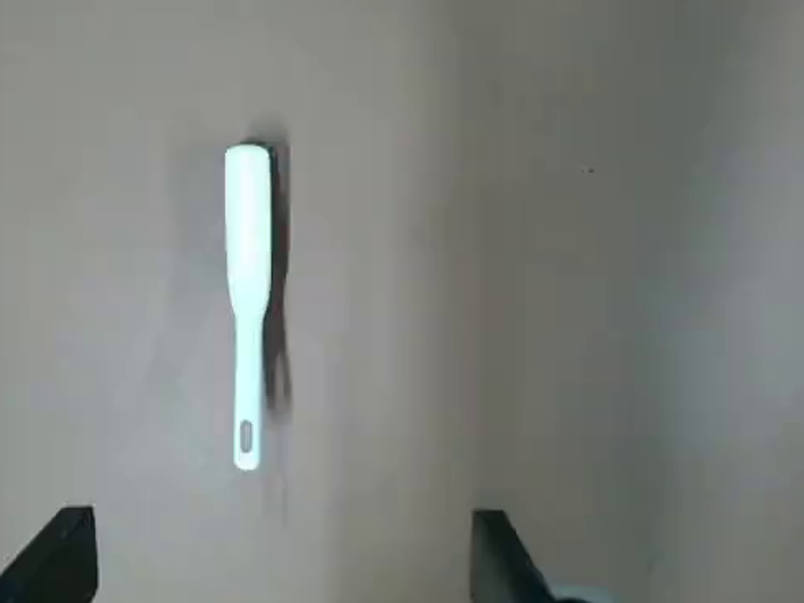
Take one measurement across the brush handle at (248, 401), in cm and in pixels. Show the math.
True size ≈ 13.1 cm
Endpoints: (248, 470), (250, 318)
Apparent size = √((250 - 248)² + (470 - 318)²) = 152 px
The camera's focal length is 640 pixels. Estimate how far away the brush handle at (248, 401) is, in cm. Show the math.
Depth = focal length × true size / apparent size = 640 × 13.1 / 152 = 55.2 cm
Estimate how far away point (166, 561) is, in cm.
64.3
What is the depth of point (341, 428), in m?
0.619
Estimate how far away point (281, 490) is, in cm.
62.9
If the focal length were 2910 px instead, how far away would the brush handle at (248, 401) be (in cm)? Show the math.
Depth = focal length × true size / apparent size = 2910 × 13.1 / 152 = 250.8 cm
